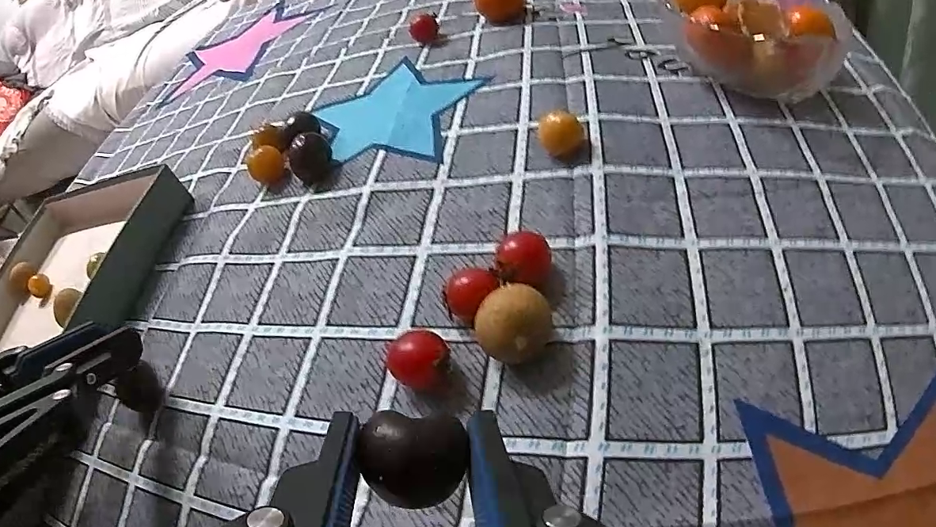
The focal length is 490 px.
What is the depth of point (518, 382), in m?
0.17
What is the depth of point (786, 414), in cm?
12.5
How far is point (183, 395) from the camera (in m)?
0.21
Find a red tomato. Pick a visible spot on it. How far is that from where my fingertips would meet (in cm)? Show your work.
Where the fingertips would meet: at (414, 440), depth: about 12.9 cm
Red tomato: at (420, 352), depth: about 16.6 cm
Forward = object depth - fingertip depth = 16.6 - 12.9 = 3.7 cm
Right of the fingertips: about 0.2 cm
Down from the fingertips: about -2.1 cm
Distance = sqrt(forward^2 + right^2 + down^2) = sqrt(3.7^2 + 0.2^2 + (-2.1)^2) = 4.3 cm
